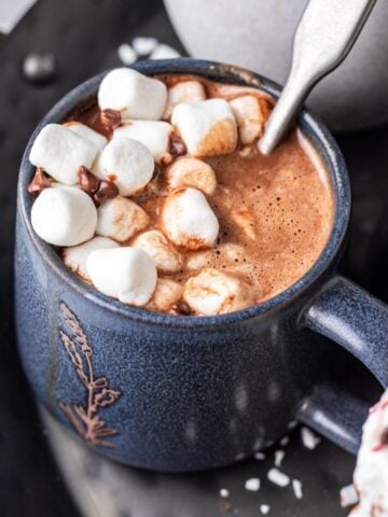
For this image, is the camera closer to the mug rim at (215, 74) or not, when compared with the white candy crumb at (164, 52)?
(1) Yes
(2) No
1
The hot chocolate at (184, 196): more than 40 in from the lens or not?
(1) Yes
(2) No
2
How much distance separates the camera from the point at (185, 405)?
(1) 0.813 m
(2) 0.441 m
2
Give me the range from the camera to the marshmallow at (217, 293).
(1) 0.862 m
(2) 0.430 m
2
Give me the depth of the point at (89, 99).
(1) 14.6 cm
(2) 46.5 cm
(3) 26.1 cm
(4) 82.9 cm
2
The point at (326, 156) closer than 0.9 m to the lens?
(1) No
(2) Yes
2
